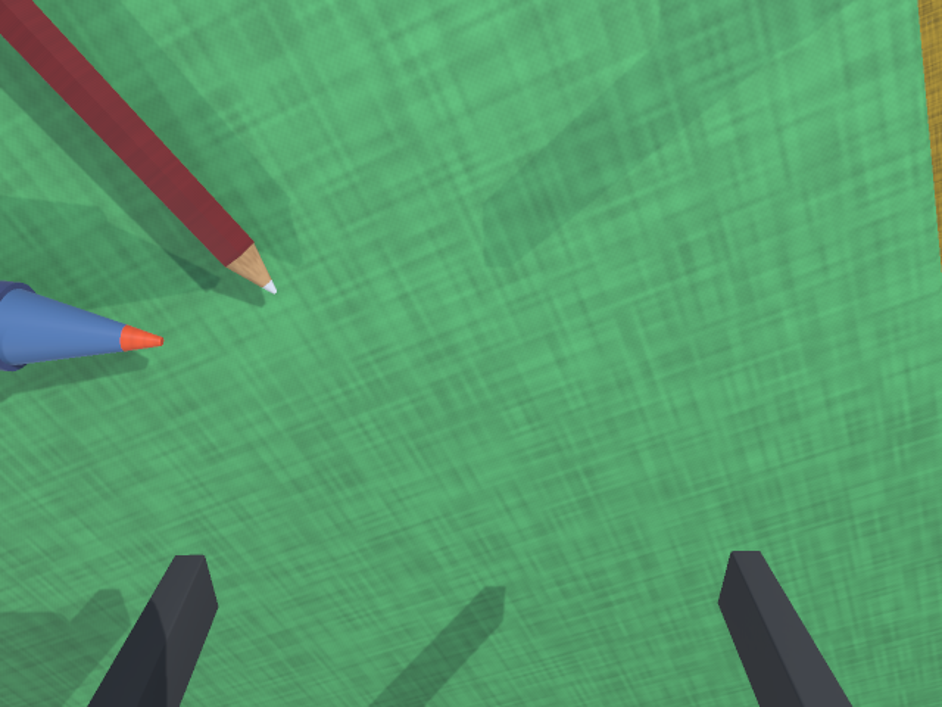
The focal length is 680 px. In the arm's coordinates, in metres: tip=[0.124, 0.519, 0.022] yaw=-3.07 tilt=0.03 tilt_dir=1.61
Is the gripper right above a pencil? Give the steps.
Pencil: at (130, 137)
Spot straight below the gripper: (467, 423)
Gap right in the picture ≈ -0.060 m
Gap up in the picture ≈ 0.069 m
Picture right, in the arm's axes = (cos(yaw), sin(yaw)) = (cos(-3.07), sin(-3.07)) = (-0.997, -0.072)
Picture up, in the arm's axes = (-sin(yaw), cos(yaw)) = (0.072, -0.997)
Move = gap right × picture right + gap up × picture up = -0.060 × (-0.997, -0.072) + 0.069 × (0.072, -0.997) = (0.065, -0.064) m
Target = tip + move = (0.124, 0.519) + (0.065, -0.064) = (0.189, 0.455) m
Distance to move = √(0.065² + (-0.064)²) = 0.091 m
Lined up (within 0.02 m)? 0.091 ≥ 0.02, so no
